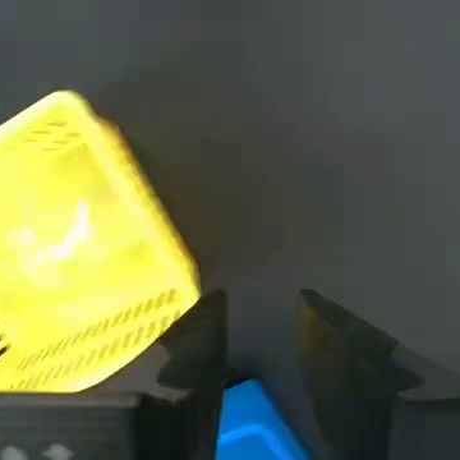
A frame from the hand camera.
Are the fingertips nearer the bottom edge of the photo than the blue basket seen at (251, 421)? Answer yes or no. No.
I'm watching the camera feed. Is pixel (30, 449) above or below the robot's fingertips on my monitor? Below.
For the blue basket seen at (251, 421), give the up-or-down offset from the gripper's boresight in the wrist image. 11.4 cm down.
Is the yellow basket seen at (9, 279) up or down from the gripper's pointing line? Down.
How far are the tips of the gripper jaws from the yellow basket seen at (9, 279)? 20.9 cm.
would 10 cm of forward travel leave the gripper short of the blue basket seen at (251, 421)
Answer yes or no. No.
